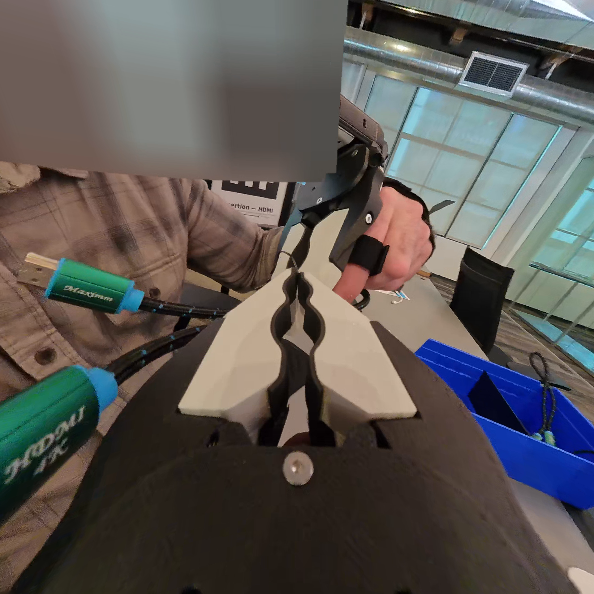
- Please tell me whether point (247, 521) or point (588, 362) is farther from the camera.
= point (588, 362)
- distance from camera to the blue bin at (546, 450)? [metres]
= 0.38
- Which one is more in the foreground, point (2, 566) or point (515, 205)?
= point (2, 566)
- Okay, how far behind point (421, 274) does point (483, 51) sit? [metres]
= 1.59
- Between the blue bin at (546, 450) and point (247, 521), how far is it? [metres]
= 0.54
